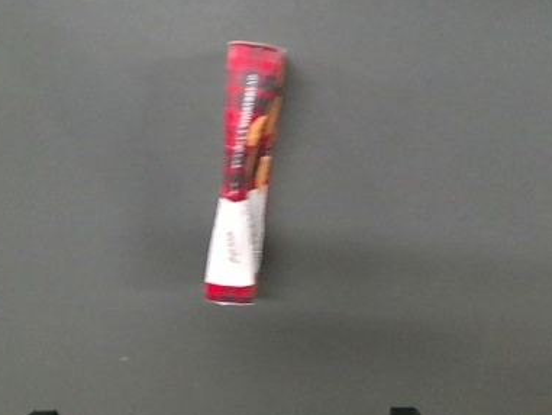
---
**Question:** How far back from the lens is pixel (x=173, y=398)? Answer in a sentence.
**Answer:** I'd say 600 mm.

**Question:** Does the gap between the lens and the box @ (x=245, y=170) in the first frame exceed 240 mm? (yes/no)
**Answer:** yes

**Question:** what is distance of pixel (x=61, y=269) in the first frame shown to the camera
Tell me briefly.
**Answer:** Estimated at 569 mm.

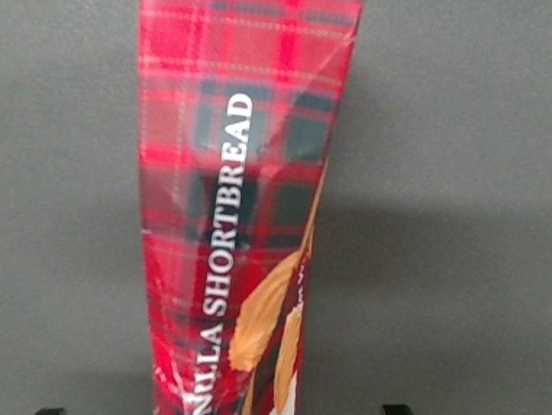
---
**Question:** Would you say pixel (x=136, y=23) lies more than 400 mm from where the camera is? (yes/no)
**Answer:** no

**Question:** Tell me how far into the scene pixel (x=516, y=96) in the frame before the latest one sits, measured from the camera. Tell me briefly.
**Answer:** 541 mm from the camera.

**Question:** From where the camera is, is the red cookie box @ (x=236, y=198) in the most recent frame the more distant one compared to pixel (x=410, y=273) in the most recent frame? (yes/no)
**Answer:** no

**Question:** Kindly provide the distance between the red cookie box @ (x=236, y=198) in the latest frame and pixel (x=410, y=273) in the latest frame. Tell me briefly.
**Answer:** Approximately 132 mm.

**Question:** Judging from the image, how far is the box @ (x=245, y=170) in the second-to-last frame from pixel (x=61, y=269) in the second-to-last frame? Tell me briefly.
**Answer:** Just about 251 mm.

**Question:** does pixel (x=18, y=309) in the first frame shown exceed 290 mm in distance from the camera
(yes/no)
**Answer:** yes

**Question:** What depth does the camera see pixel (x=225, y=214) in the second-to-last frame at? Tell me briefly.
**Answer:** Depth: 450 mm.

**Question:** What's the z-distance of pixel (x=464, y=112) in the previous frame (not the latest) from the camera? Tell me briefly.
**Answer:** Roughly 544 mm from the viewpoint.

